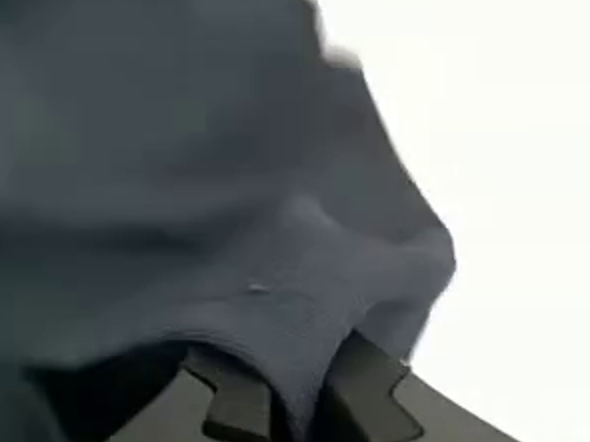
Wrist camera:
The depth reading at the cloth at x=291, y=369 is 7.6 centimeters.
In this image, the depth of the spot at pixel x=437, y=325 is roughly 23.4 centimeters.
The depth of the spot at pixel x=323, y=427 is 7.5 centimeters.
